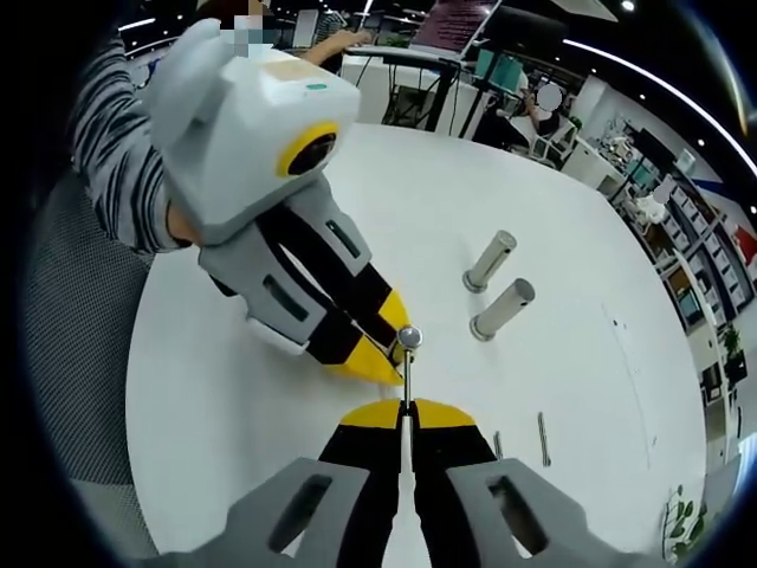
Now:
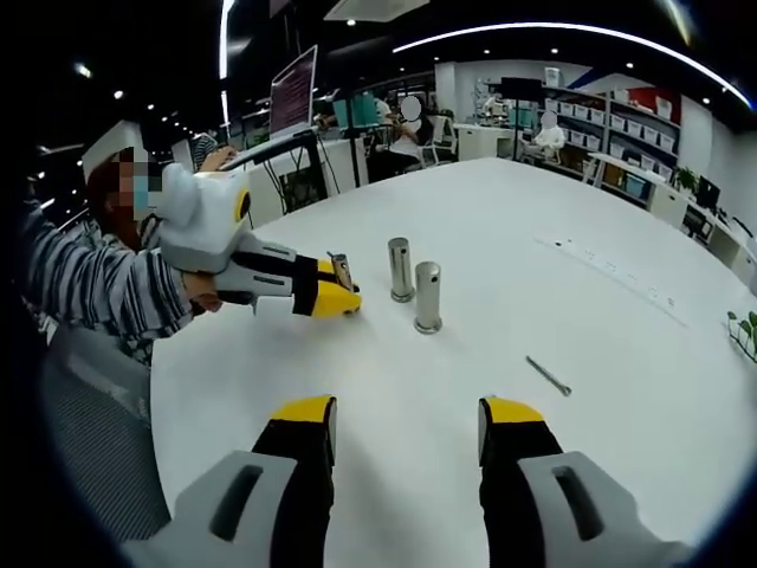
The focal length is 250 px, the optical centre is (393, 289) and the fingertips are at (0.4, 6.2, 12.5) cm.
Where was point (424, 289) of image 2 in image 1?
[506, 304]
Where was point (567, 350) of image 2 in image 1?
[568, 426]
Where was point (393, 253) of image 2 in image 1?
[496, 245]
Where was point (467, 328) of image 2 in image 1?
[512, 354]
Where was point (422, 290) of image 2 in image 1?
[504, 303]
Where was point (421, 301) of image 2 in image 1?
[495, 310]
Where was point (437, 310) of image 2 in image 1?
[501, 325]
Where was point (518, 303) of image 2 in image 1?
[560, 357]
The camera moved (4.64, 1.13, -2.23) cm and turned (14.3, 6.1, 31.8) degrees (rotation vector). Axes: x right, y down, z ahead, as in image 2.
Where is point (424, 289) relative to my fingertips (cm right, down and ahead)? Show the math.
In image 1: (506, 304)
Lens distortion: too large to triangulate
Depth by eye ≈ 19.8 cm
Right of the camera = (x - centre x) × depth / focal length = (424 - 393) × 19.8 / 250 = 2.5 cm
Down from the camera = (y - centre y) × depth / focal length = (289 - 289) × 19.8 / 250 = 0.0 cm
Offset = (right, down, depth) - fingertips = (2.5, 0.0, 19.8) - (0.4, 6.2, 12.5) = (2.1, -6.2, 7.3) cm
Between the fingers? no
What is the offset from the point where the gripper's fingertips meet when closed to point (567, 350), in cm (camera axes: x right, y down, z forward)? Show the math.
In image 1: (568, 426)
Lens distortion: too large to triangulate
Depth by eye ≈ 18.6 cm
Right of the camera ≈ 16.0 cm
Down from the camera ≈ 5.7 cm
Offset = (right, down, depth) - fingertips = (16.0, 5.7, 18.6) - (0.4, 6.2, 12.5) = (15.6, -0.5, 6.1) cm
Between the fingers? no
